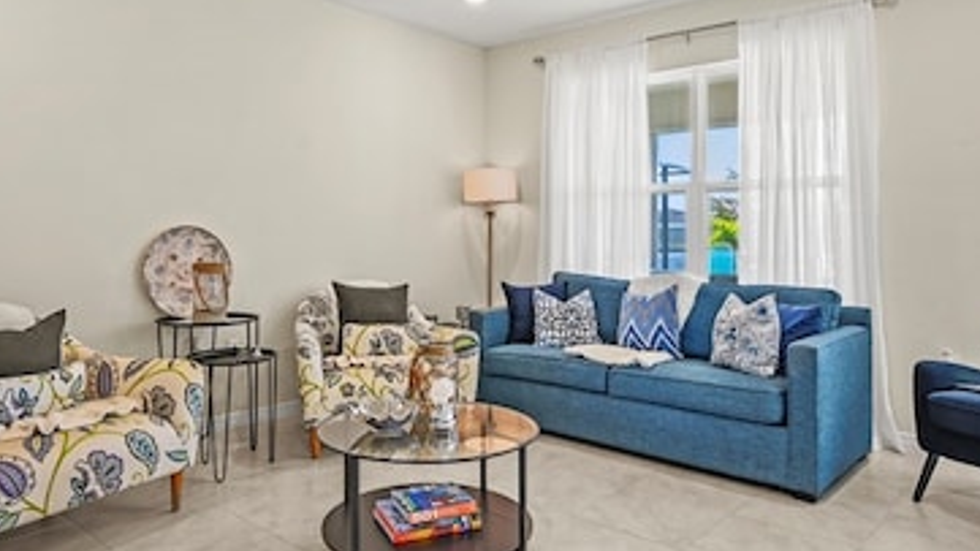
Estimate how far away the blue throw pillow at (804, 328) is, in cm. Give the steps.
Edges: (783, 304), (783, 372)
Physical size ≈ 33.0 cm
Size in the image = 372 - 304 = 68 px
Focal length ≈ 730 px
Depth = focal length · physical size / size in the image = 730 · 33.0 / 68 = 354.3 cm
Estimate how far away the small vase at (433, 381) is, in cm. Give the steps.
Edges: (435, 340), (433, 432)
Physical size ≈ 32.4 cm
Size in the image = √((435 - 433)² + (432 - 340)²) = 92 px
Depth = focal length · physical size / size in the image = 730 · 32.4 / 92 = 257.1 cm
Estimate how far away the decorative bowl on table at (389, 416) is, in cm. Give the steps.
Edges: (354, 410), (417, 410)
Physical size ≈ 23.1 cm
Size in the image = 417 - 354 = 63 px
Depth = focal length · physical size / size in the image = 730 · 23.1 / 63 = 267.7 cm
